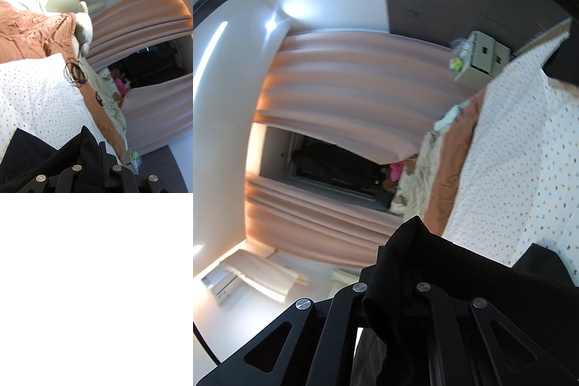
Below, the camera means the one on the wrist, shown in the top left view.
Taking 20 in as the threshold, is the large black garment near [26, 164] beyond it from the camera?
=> no
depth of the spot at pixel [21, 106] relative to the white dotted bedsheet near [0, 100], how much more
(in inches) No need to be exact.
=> about 3 in
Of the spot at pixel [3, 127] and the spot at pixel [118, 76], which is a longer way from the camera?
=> the spot at pixel [118, 76]
